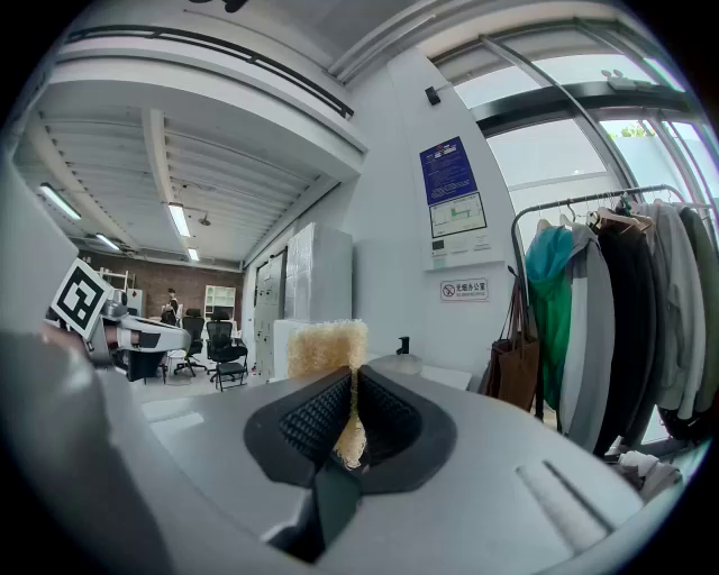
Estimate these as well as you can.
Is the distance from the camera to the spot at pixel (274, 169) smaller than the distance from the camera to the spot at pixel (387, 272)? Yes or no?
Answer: No
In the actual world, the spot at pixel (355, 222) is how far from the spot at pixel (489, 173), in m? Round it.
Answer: 1.06 metres
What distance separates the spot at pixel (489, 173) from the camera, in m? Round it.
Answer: 0.68 metres
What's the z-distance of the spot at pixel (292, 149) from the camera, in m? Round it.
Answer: 1.13 metres
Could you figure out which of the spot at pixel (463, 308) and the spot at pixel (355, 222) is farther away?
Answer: The spot at pixel (355, 222)
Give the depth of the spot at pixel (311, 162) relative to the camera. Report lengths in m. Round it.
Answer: 1.29 metres
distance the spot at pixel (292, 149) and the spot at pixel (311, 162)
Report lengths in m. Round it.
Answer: 0.21 metres
